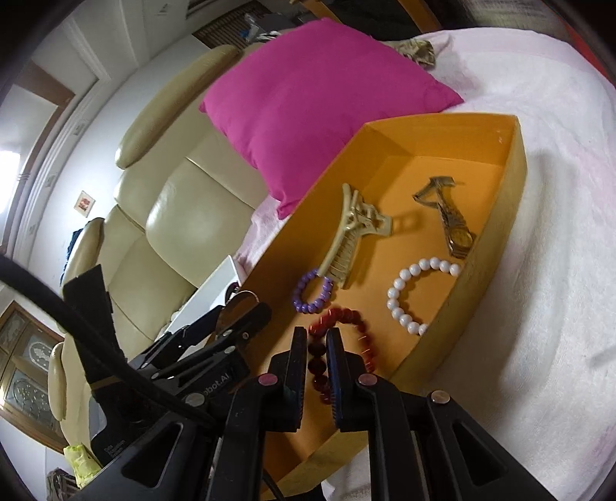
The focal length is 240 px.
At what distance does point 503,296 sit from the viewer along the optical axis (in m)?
0.122

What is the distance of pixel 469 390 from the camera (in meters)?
0.110

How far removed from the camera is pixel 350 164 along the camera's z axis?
26.6 centimetres

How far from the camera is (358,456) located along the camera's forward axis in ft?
0.451

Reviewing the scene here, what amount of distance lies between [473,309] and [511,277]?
0.128ft

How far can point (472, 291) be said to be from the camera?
11.8 centimetres

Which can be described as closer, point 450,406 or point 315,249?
point 450,406

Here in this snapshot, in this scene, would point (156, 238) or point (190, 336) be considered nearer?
point (190, 336)

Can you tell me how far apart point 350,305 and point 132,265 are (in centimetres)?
71.5

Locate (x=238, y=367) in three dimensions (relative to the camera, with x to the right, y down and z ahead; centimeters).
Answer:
(-4.2, 5.4, 12.3)

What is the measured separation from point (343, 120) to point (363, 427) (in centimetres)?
35.2

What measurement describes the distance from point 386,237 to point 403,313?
8.3cm

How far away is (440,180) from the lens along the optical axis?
194 mm

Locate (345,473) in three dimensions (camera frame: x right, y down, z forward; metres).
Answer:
(0.027, 0.160, 0.136)

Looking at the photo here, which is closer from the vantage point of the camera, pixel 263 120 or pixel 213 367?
pixel 213 367

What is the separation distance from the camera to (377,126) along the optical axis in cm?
24.7

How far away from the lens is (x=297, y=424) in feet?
0.218
